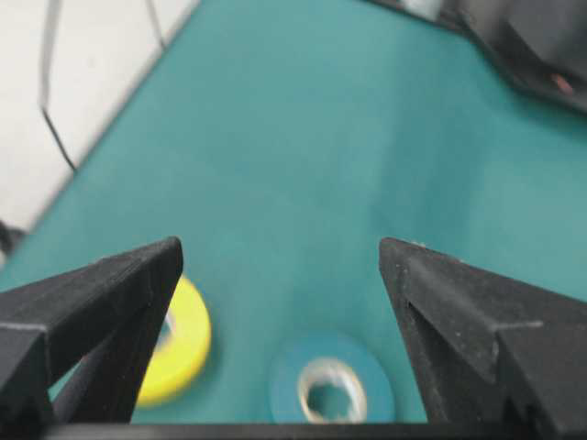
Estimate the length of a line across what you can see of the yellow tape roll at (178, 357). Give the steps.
Actual span ≈ 6.1 cm
Opposite edges: (163, 399), (200, 296)
Apparent span = √((200 − 163)² + (399 − 296)²) = 109 px
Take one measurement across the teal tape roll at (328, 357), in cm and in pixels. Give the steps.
Actual span ≈ 6.6 cm
Opposite edges: (271, 378), (386, 378)
Apparent span = 386 − 271 = 115 px
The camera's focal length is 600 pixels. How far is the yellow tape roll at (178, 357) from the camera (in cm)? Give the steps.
Distance from the camera = focal length × actual span / apparent span = 600 × 6.1 / 109 = 33.6 cm
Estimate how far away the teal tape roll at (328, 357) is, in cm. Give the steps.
Distance from the camera = focal length × actual span / apparent span = 600 × 6.6 / 115 = 34.4 cm
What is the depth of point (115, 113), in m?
0.43
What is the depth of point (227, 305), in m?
0.37
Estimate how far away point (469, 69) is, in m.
0.51
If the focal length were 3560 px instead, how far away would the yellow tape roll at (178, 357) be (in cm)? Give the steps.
Distance from the camera = focal length × actual span / apparent span = 3560 × 6.1 / 109 = 199.2 cm
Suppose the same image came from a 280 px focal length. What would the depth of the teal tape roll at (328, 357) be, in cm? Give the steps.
Distance from the camera = focal length × actual span / apparent span = 280 × 6.6 / 115 = 16.1 cm
